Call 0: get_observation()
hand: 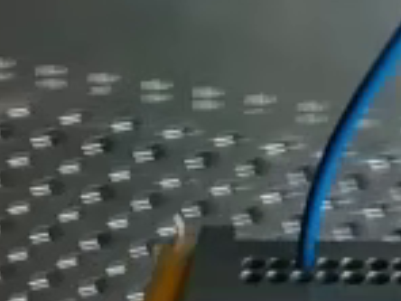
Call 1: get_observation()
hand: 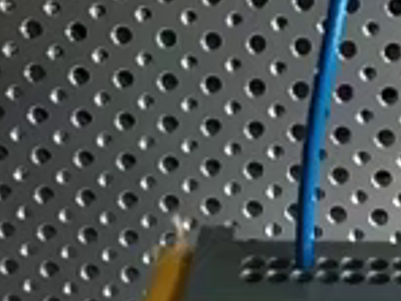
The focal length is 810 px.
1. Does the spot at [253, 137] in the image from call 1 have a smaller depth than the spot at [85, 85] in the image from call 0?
no
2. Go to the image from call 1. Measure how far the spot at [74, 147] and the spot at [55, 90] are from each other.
2.8 cm
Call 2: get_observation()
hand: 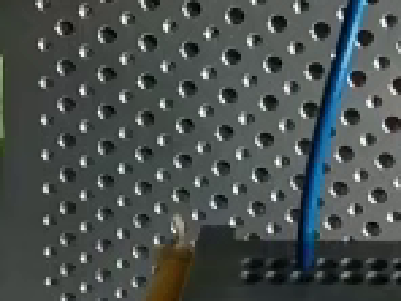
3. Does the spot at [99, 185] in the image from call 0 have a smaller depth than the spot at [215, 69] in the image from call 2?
yes
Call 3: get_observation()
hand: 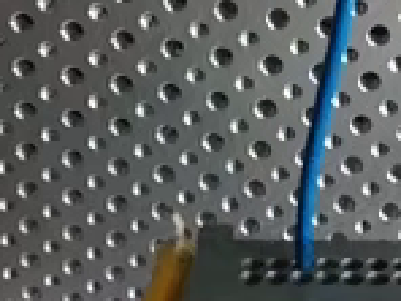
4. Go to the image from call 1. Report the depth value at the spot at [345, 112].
36.3 cm
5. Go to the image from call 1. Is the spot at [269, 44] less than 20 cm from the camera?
no
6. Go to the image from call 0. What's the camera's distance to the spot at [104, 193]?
33.2 cm
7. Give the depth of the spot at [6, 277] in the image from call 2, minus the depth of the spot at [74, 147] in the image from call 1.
8.6 cm
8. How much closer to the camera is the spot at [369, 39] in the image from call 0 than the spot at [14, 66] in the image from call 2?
12.3 cm
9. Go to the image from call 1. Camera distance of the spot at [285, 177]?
38.0 cm
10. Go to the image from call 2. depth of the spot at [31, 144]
43.5 cm
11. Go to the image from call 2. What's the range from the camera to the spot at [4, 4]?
40.3 cm
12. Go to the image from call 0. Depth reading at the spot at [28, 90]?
32.6 cm
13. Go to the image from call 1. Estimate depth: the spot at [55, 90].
38.7 cm
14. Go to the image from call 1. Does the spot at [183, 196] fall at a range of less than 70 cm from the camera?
yes
